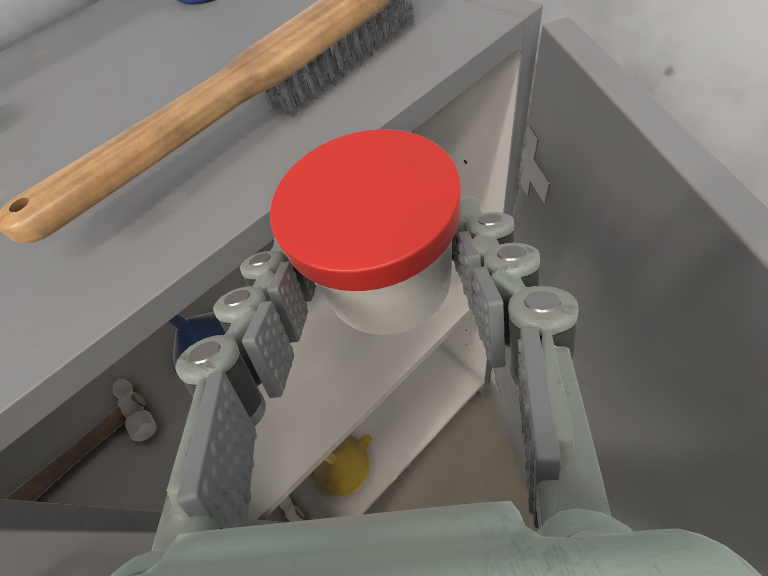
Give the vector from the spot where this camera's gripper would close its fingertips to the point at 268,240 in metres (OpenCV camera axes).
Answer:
(-0.059, -0.014, 0.062)

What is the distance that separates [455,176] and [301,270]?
57 mm

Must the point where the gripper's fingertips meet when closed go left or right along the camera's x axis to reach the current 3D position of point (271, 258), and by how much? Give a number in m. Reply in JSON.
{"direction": "left", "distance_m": 0.037}

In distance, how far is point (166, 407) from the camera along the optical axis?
54.4cm

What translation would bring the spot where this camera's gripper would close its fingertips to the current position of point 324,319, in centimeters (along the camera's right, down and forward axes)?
(-8.4, 5.6, 42.4)

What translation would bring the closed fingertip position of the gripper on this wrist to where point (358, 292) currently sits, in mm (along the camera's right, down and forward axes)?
(-6, 13, -21)

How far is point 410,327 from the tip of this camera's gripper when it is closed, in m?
0.03

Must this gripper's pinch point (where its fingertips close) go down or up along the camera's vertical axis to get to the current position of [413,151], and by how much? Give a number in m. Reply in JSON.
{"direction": "up", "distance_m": 0.035}

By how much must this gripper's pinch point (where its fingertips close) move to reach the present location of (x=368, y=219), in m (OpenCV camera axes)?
(-0.003, -0.010, -0.027)

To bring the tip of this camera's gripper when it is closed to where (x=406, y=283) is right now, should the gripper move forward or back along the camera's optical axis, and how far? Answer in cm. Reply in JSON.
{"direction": "back", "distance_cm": 2.1}

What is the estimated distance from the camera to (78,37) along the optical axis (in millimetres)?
365

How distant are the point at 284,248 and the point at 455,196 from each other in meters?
0.05

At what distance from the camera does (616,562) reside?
36 mm

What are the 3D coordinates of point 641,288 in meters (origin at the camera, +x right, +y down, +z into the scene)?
(0.142, 0.000, 0.220)

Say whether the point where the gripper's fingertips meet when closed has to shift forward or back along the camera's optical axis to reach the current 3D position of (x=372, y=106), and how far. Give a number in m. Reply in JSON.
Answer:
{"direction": "forward", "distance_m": 0.081}

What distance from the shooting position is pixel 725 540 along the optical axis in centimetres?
20.7

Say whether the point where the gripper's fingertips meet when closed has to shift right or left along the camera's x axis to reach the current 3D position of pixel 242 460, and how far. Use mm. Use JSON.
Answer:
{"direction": "left", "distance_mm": 30}

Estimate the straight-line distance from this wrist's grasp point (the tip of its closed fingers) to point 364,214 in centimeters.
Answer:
2.9

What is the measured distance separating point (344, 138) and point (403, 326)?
7.3cm

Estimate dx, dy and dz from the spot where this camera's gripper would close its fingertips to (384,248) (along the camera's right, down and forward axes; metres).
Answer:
(0.002, 0.000, -0.034)
